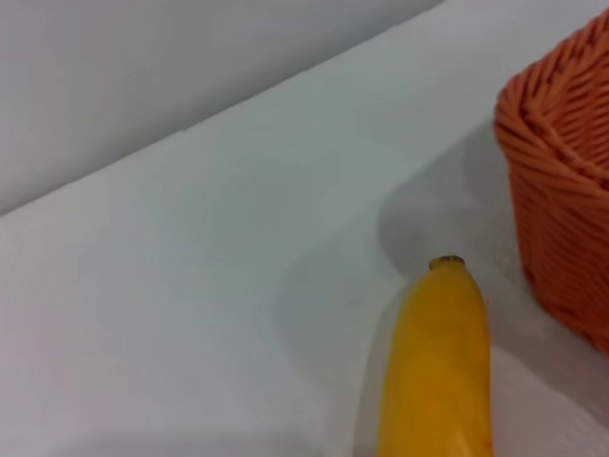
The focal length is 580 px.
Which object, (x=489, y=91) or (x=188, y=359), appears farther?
(x=489, y=91)

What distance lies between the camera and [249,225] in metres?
0.302

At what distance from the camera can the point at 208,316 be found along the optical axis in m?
0.268

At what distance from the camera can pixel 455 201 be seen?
0.317m

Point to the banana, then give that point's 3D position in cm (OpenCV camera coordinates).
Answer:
(438, 372), at (5.1, 5.2, 21.4)

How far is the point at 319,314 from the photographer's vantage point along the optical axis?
0.889 ft

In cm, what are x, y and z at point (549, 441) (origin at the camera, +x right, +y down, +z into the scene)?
(10.2, 8.5, 23.7)

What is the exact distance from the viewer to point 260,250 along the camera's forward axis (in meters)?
0.292

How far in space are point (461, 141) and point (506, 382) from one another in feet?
0.497

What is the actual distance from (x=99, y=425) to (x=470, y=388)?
14.7cm

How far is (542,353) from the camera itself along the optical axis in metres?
0.261

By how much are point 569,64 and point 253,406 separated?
0.183m

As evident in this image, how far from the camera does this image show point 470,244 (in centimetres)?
29.9

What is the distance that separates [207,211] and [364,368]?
0.383 feet

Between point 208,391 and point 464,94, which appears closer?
point 208,391

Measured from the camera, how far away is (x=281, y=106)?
0.360 metres

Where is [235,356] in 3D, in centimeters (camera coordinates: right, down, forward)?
(-2.8, 5.6, 25.7)
